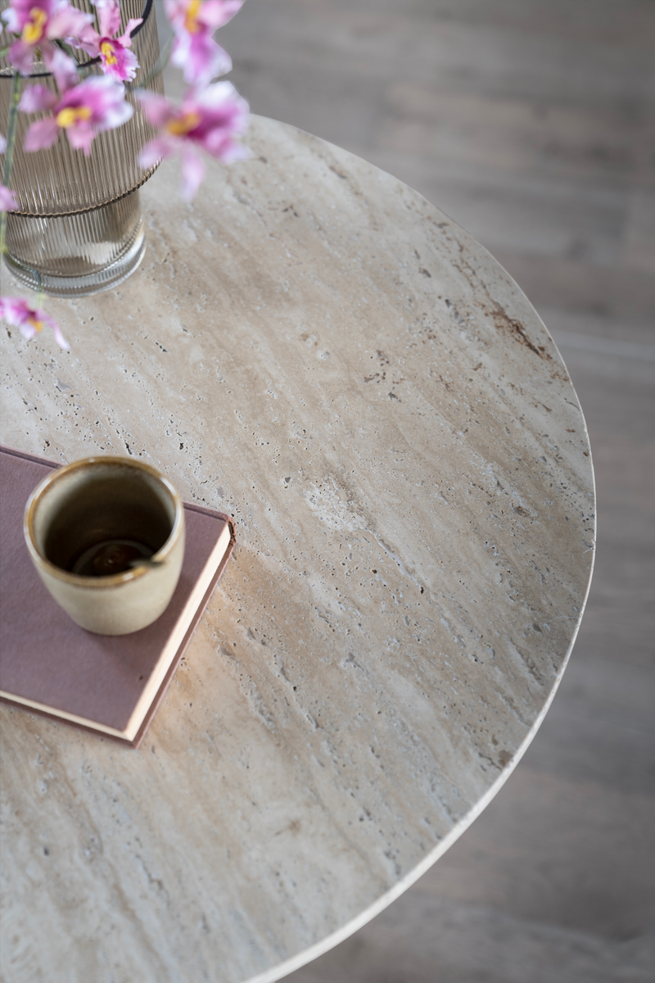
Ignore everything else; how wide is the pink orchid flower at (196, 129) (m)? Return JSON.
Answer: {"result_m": 0.052}
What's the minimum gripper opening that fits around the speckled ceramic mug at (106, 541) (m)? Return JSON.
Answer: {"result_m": 0.081}
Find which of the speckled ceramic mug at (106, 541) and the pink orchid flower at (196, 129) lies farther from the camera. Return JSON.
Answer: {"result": "speckled ceramic mug"}
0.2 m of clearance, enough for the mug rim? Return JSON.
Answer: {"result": true}
